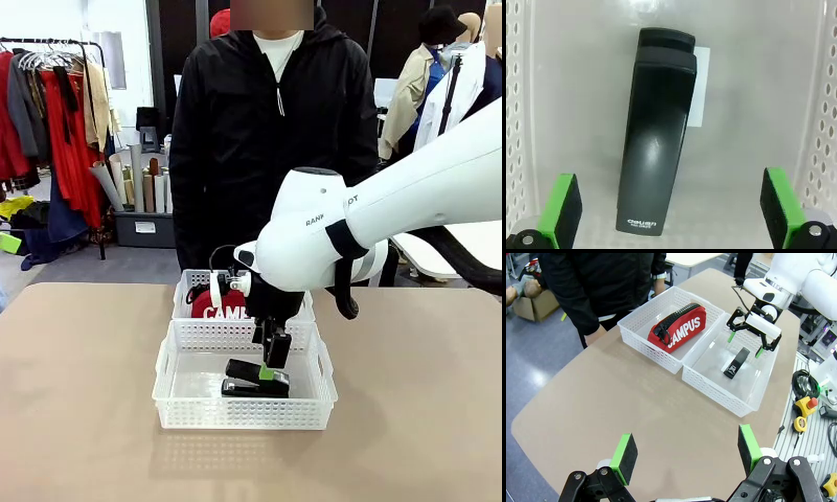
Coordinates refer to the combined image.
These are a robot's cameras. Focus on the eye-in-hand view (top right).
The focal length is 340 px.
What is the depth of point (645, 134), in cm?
16.5
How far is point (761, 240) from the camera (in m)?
0.230
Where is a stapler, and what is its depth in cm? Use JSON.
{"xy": [654, 133], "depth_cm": 16.5}
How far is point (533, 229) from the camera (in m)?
0.109
